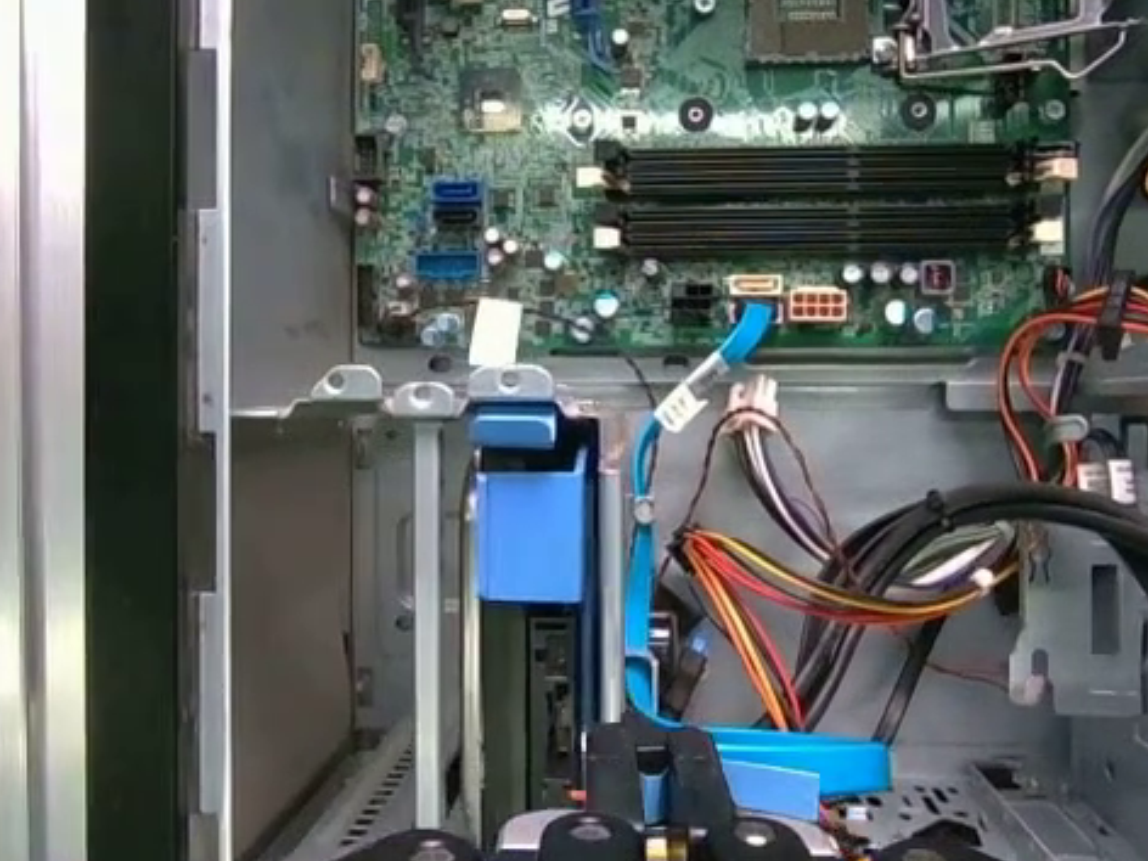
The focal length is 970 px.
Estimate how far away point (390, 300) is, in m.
0.34
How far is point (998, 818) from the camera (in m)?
0.30
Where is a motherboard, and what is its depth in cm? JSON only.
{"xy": [704, 54], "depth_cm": 33.3}
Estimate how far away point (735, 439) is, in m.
0.33
